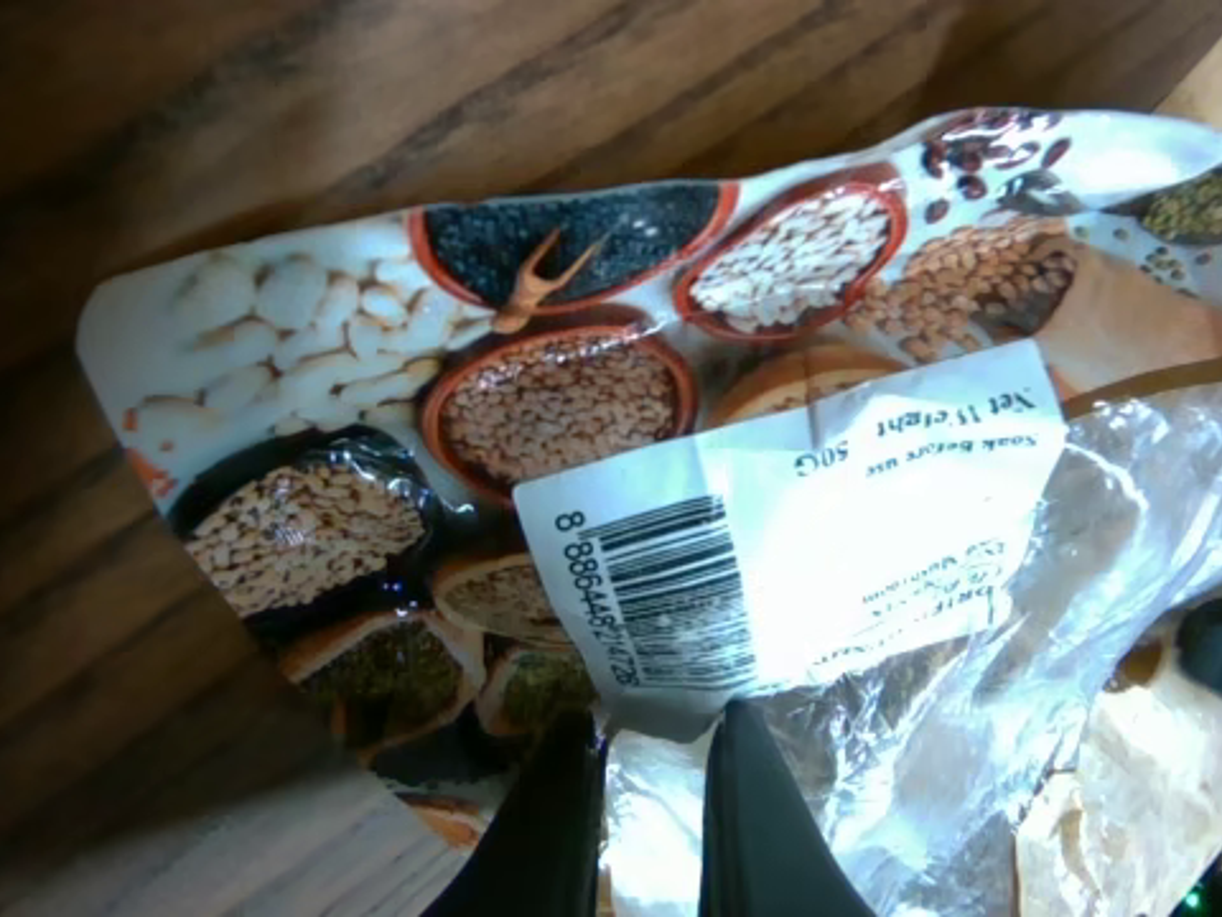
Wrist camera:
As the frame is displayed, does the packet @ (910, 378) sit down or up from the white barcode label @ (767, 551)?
up

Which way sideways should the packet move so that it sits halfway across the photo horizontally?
left

